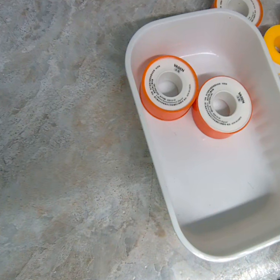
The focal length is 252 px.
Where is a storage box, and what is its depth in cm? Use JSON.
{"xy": [218, 188], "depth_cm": 31.3}
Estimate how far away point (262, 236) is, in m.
0.272
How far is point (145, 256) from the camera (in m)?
0.288
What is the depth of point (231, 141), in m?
0.326
